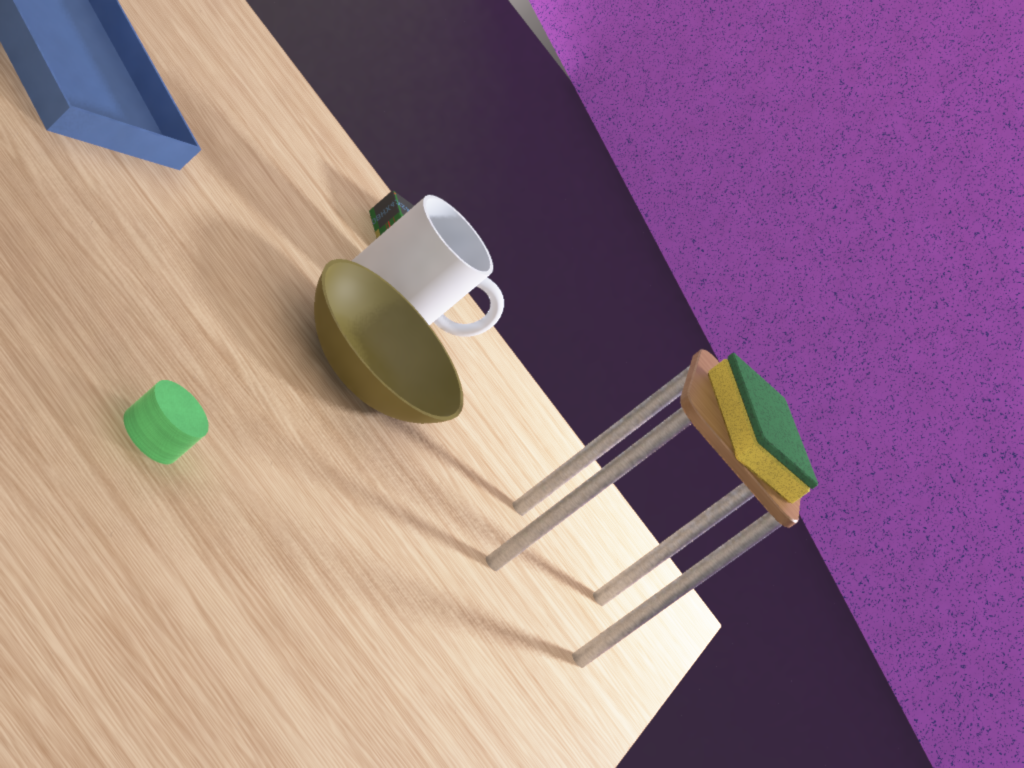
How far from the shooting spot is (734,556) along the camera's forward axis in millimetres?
1213

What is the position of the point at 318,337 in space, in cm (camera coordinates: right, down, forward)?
(-13.2, -3.2, 123.9)

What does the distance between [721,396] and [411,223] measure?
280mm

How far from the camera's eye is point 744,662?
12.530 ft

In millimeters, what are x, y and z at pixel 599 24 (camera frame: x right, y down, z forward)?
(283, -1164, 5885)

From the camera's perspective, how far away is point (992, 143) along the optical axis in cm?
483.4

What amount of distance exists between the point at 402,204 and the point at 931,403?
11.239 ft

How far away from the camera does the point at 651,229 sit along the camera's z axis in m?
5.463

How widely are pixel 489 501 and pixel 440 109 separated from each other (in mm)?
3364

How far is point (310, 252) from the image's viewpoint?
1.345 metres

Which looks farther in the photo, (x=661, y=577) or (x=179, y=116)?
(x=661, y=577)

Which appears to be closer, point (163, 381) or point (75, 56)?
point (163, 381)

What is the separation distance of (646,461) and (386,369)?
9.371 ft

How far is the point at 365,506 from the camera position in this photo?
3.811 feet

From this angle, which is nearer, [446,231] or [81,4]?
[81,4]

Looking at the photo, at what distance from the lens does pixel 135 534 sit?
37.15 inches

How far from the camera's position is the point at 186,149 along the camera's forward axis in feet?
4.071

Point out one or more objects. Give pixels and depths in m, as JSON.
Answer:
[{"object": "sponge", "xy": [761, 429], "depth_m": 1.178}, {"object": "mug", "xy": [435, 264], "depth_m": 1.341}]
